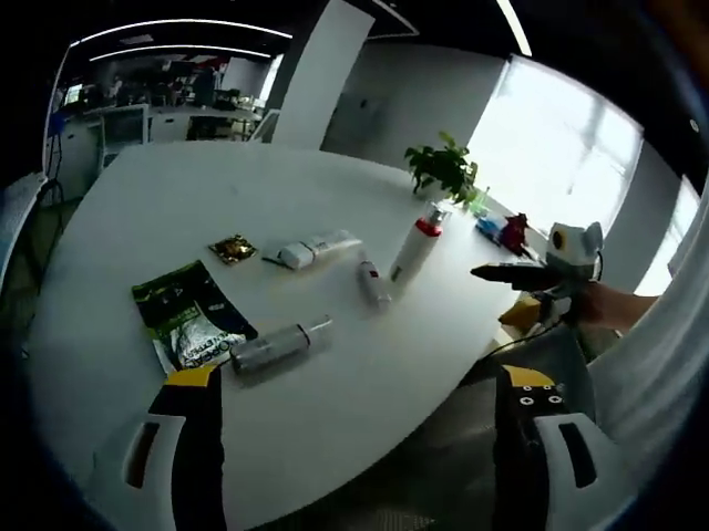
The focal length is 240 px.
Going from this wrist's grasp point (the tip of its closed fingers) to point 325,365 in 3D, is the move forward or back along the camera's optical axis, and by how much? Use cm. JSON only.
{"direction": "forward", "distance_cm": 12.4}

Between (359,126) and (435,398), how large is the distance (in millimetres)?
3609

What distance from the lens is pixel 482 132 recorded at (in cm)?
206.4

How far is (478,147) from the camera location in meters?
2.15

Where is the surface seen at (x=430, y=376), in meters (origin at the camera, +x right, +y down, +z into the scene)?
(0.096, 0.151, 0.283)

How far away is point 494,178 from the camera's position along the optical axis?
2107 millimetres

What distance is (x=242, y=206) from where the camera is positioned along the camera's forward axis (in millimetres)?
451

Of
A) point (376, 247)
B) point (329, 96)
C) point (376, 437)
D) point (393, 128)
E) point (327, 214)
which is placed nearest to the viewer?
point (376, 437)

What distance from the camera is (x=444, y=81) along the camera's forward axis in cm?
209.3

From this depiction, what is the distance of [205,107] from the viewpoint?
182.8cm

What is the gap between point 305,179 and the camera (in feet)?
2.34

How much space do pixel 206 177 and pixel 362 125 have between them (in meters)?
3.16

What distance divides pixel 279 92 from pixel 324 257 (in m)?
2.86

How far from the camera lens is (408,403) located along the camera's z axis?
9.50 inches

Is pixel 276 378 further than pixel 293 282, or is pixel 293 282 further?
pixel 293 282

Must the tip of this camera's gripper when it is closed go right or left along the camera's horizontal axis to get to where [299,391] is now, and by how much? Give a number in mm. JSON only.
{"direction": "left", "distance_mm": 59}

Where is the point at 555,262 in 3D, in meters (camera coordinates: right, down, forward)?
(0.266, -0.004, 0.236)

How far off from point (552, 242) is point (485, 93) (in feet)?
9.04

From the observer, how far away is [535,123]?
158.5cm

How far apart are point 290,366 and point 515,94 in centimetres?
302.4

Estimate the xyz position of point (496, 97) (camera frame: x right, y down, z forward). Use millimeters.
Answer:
(1549, -1896, 1799)

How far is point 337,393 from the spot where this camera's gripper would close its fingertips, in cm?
13.5

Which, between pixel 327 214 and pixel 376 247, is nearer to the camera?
pixel 376 247

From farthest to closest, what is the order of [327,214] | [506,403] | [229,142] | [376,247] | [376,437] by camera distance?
[229,142], [327,214], [376,247], [376,437], [506,403]

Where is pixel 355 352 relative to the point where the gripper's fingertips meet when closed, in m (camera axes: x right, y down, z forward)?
(-0.003, 0.057, 0.154)

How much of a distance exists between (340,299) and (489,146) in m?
2.62
